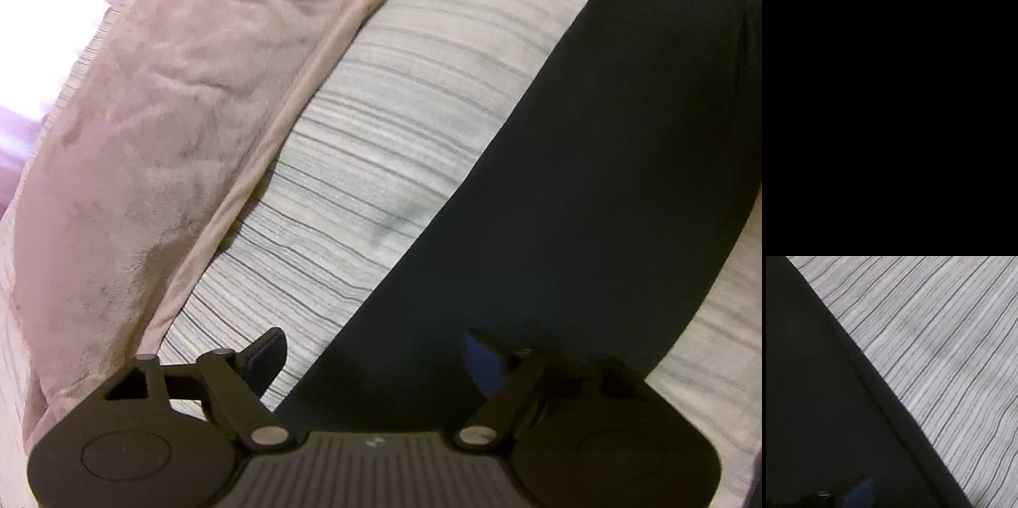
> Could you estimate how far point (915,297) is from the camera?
224 mm
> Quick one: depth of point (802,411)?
187 mm
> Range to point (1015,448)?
200 mm
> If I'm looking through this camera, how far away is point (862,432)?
187 mm
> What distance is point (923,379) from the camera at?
206 mm
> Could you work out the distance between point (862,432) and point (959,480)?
77 mm
